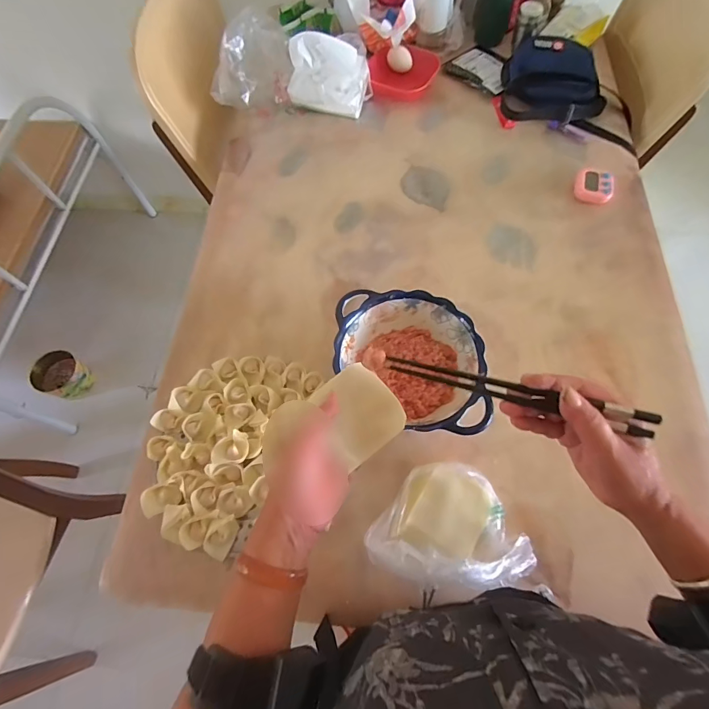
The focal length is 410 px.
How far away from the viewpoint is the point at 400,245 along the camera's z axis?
0.717 metres

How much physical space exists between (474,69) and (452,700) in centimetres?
104.4

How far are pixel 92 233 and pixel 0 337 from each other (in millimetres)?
570

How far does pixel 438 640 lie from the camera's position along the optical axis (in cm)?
26.8

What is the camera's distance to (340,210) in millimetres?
754

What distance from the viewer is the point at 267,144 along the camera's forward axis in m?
0.826

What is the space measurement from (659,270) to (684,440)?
27.5cm

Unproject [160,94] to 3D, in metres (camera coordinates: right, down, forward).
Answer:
(-0.361, -0.483, 0.761)

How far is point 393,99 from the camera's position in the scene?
85.9 centimetres

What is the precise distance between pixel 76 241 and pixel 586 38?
167.8 cm

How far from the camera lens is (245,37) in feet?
2.641

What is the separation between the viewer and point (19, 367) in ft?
4.569

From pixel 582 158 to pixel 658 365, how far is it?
1.384 feet

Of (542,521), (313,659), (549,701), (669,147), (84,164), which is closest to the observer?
(549,701)

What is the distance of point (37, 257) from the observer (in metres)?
1.294

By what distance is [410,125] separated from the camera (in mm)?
827

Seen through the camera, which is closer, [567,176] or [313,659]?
[313,659]

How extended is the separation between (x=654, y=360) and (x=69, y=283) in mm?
1754

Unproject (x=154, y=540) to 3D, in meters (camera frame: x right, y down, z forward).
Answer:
(-0.259, 0.241, 0.531)

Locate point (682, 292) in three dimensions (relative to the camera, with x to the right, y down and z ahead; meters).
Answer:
(1.639, -0.308, 2.050)

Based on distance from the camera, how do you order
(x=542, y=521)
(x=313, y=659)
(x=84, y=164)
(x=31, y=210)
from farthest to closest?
(x=84, y=164)
(x=31, y=210)
(x=542, y=521)
(x=313, y=659)

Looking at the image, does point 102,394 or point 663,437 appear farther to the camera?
point 102,394

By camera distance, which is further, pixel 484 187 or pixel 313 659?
pixel 484 187
